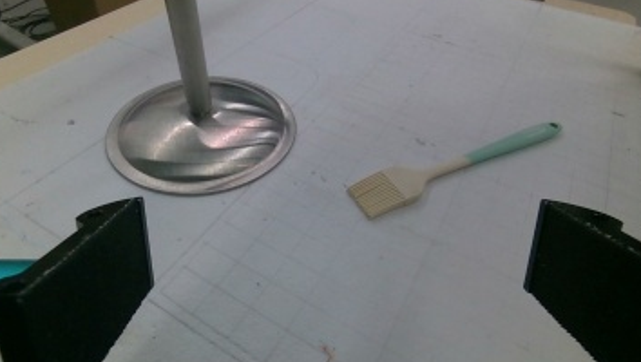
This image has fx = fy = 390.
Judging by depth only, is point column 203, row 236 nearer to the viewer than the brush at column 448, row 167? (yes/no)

Yes

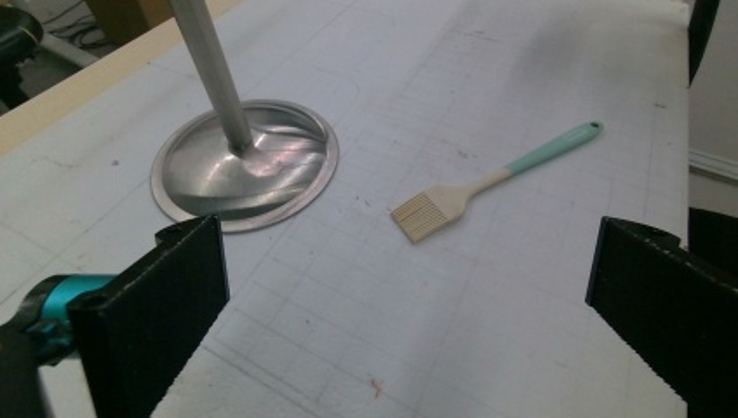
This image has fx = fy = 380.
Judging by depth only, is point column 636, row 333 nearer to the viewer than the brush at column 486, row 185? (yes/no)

Yes

